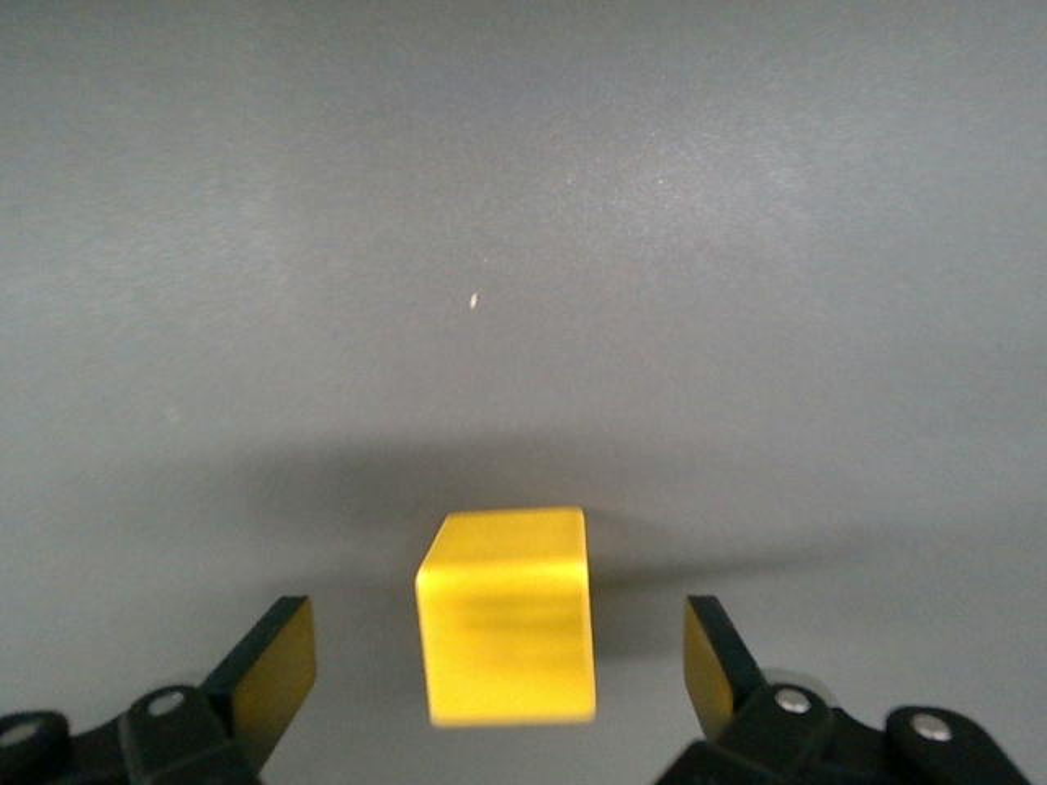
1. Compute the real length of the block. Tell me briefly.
About 69 mm.
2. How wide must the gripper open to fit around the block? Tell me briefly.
I'd say 49 mm.
